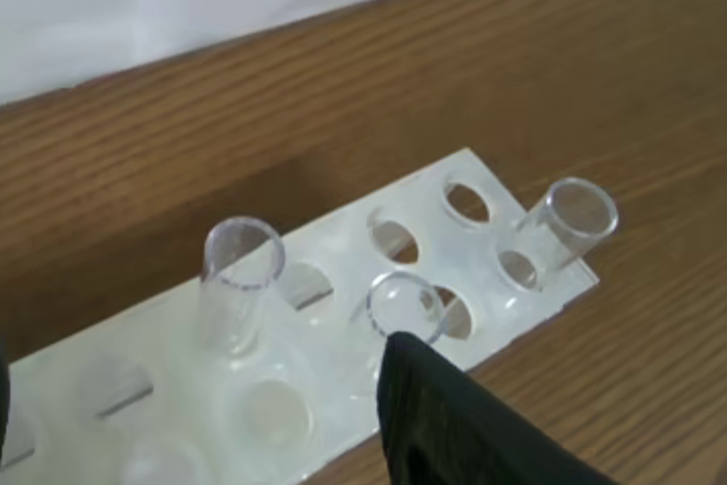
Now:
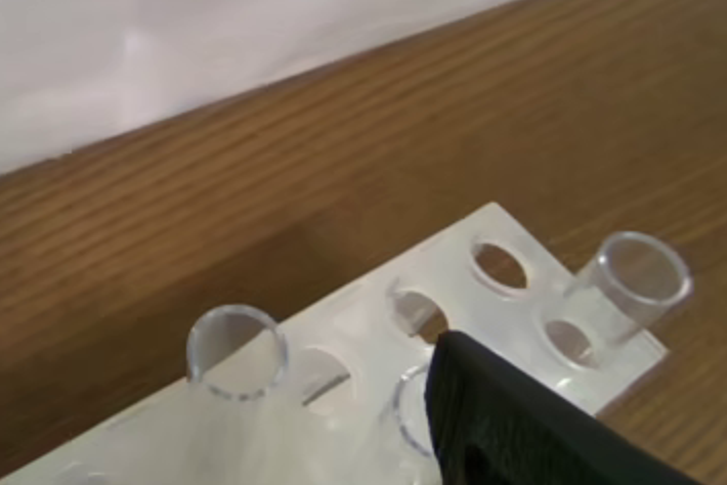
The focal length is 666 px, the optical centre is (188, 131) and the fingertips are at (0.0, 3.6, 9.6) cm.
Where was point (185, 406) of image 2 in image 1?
[197, 298]
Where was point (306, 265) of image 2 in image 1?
[296, 194]
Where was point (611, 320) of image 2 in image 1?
[553, 250]
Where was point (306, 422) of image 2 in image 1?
[293, 316]
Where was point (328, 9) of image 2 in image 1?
out of view
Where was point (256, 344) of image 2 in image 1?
[262, 250]
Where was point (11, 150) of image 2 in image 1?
[24, 79]
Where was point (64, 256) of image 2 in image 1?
[78, 177]
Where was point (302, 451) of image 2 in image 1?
[288, 338]
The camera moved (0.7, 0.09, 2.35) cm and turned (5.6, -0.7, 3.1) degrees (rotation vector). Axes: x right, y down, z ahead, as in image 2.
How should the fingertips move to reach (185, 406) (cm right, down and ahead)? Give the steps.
Match in image 1: (197, 298)
Lens distortion: small
Corrected for the turn = (197, 298) rotated by (-5.6, 0.7, -3.1) degrees = (217, 368)
Disparity in y = 368 - 406 = -38 px
Pixels from centre = 368 - 131 = 237 px
Depth = (focal length * move down - pixels from centre * move ahead) / disparity = (666 * 0.09 - 237 * 2.35) / (-38) = (59.94 - 556.95) / (-38) = -497.01 / (-38) = 13.1 cm
Right of the camera = (x - centre x) * depth / focal length = (185 - 188) * 13.1 / 666 = -0.1 cm
Down from the camera = (y - centre y) * depth / focal length = (406 - 131) * 13.1 / 666 = 5.4 cm
Offset = (right, down, depth) - fingertips = (-0.1, 5.4, 13.1) - (0.0, 3.6, 9.6) = (-0.1, 1.8, 3.5) cm
Would the fingertips close on that exact spot? no
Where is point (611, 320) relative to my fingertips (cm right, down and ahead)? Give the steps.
Match in image 1: (553, 250)
Lens distortion: small
Corrected for the turn = (553, 250) rotated by (-5.6, 0.7, -3.1) degrees = (579, 299)
Disparity in x = 579 - 611 = -32 px
Pixels from centre = 579 - 188 = 391 px
Depth = (focal length * move right - pixels from centre * move ahead) / disparity = (666 * 0.7 - 391 * 2.35) / (-32) = (466.2 - 918.85) / (-32) = -452.65 / (-32) = 14.1 cm
Right of the camera = (x - centre x) * depth / focal length = (611 - 188) * 14.1 / 666 = 9.0 cm
Down from the camera = (y - centre y) * depth / focal length = (320 - 131) * 14.1 / 666 = 4.0 cm
Offset = (right, down, depth) - fingertips = (9.0, 4.0, 14.1) - (0.0, 3.6, 9.6) = (9.0, 0.4, 4.5) cm
Would the fingertips close on that exact spot? no
